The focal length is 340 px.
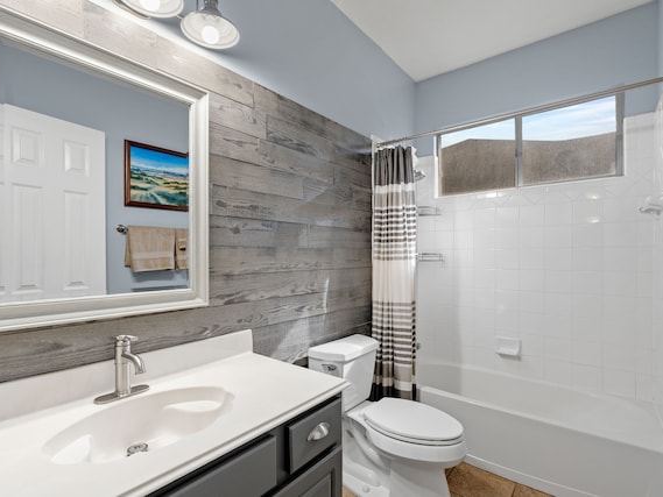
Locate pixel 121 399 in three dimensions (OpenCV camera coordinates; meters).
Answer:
(-0.62, 0.45, 0.97)

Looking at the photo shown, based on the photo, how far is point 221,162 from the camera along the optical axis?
4.48 feet

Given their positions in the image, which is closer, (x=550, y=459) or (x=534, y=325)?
(x=550, y=459)

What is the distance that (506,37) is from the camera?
2383 millimetres

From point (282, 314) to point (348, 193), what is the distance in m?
0.90

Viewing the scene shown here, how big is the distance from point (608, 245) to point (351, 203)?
5.35 ft

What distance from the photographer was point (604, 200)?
7.23 ft

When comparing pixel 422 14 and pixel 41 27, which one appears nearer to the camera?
pixel 41 27

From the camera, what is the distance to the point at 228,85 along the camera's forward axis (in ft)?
4.57

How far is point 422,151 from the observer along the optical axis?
9.41ft

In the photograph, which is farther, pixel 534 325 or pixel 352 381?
pixel 534 325

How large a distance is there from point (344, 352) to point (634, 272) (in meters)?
1.84

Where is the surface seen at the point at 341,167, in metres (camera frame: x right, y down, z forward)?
(0.06, -0.50, 2.07)

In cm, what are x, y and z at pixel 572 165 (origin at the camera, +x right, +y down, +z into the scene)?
(164, -56, 237)

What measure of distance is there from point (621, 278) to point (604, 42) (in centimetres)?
151

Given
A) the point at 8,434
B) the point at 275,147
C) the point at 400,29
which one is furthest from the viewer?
the point at 400,29

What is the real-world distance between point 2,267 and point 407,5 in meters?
2.33

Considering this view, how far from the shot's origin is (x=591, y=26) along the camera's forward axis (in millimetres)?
2268

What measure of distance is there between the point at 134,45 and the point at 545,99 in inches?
101

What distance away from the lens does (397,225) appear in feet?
7.05

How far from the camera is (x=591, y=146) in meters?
2.32

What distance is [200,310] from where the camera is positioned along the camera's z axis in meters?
1.29

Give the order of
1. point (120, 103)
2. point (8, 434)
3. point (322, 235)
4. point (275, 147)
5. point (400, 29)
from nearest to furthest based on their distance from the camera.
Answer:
point (8, 434) < point (120, 103) < point (275, 147) < point (322, 235) < point (400, 29)
